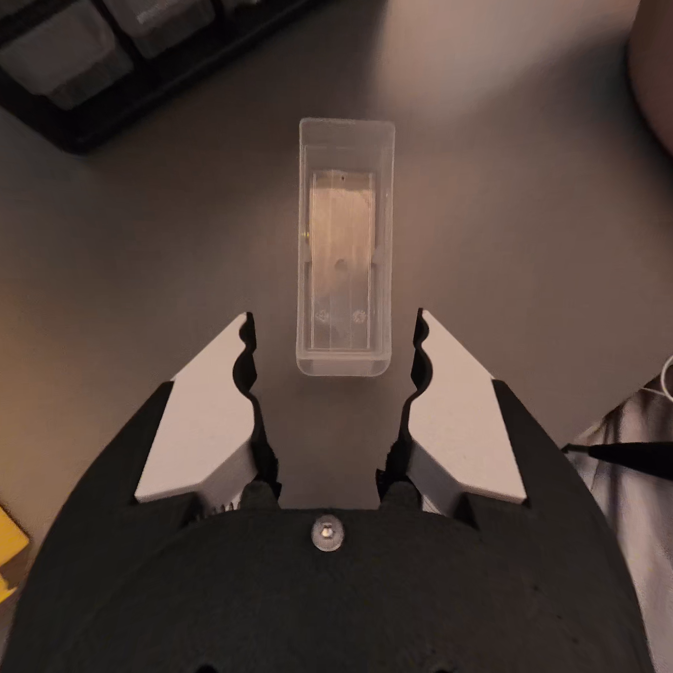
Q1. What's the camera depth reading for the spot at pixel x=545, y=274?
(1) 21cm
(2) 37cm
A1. 1

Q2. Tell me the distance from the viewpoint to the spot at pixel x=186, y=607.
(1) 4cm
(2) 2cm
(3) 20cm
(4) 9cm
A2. 1

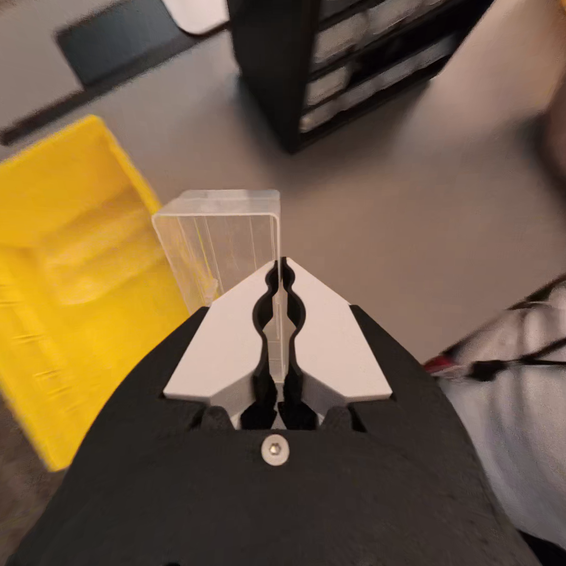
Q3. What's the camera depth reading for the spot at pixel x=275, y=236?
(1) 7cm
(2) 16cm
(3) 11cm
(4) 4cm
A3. 2

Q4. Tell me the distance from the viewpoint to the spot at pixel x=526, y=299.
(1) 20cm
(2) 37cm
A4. 2

